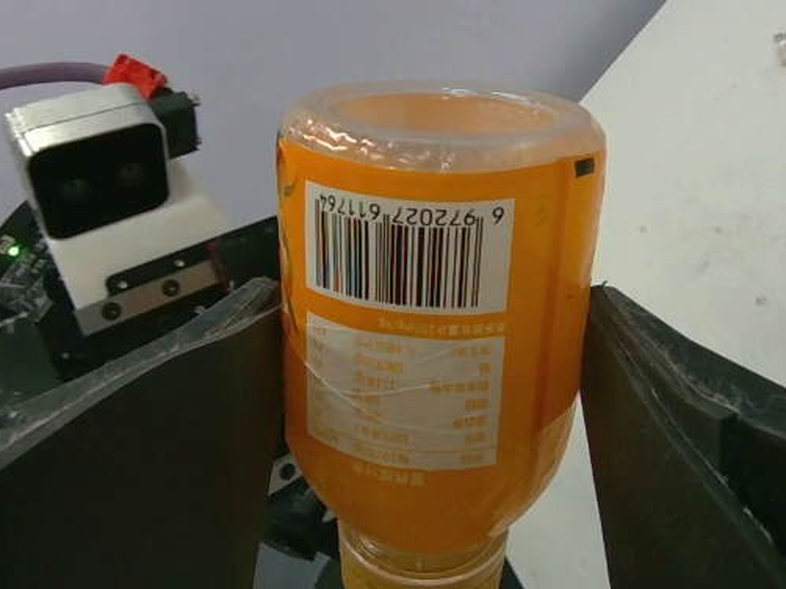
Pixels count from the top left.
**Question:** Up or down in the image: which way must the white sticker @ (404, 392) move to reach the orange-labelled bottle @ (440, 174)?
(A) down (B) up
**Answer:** (B)

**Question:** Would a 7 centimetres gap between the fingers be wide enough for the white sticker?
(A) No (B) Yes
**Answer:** (B)

